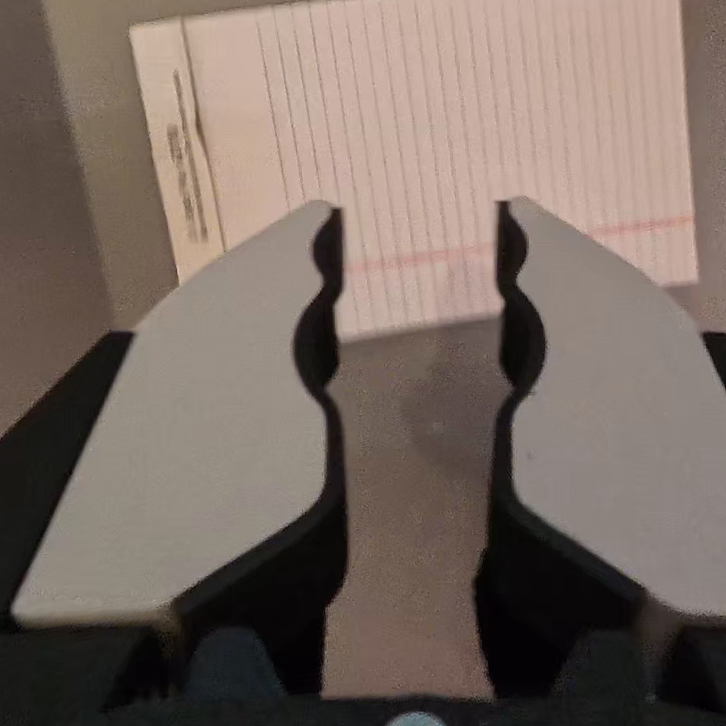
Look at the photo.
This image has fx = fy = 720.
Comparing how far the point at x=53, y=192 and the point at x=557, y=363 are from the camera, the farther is the point at x=53, y=192.
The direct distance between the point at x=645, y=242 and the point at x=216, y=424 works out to 0.243 metres.
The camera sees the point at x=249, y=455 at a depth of 0.080 metres.
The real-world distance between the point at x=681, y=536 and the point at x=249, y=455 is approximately 0.044 metres.
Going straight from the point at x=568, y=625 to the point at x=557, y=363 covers 0.029 metres.
